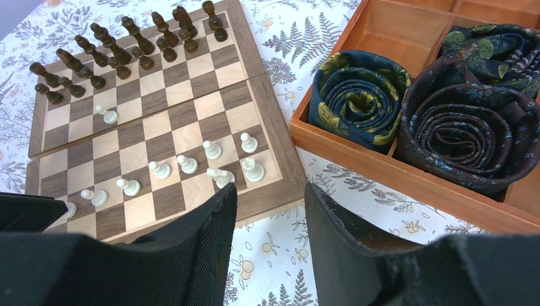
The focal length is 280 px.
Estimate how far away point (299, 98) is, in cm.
31.2
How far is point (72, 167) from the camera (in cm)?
29.6
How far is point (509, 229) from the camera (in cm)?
20.6
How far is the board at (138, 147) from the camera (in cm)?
30.2
